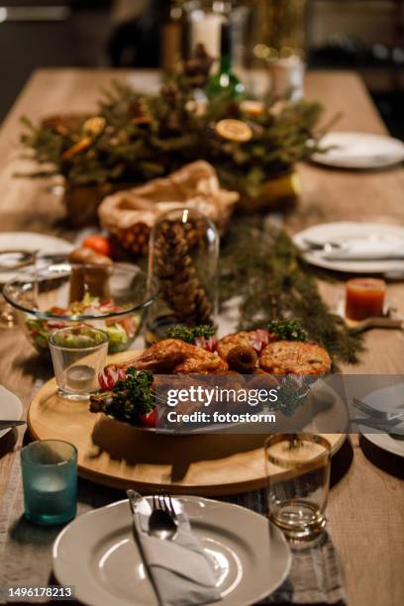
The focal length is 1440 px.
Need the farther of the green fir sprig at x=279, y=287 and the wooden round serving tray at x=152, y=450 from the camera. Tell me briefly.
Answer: Farther: the green fir sprig
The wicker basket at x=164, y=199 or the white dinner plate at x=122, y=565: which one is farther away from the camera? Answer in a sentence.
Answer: The farther one is the wicker basket.
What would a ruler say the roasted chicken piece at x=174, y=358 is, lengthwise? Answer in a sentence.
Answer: I'd guess 15 centimeters.
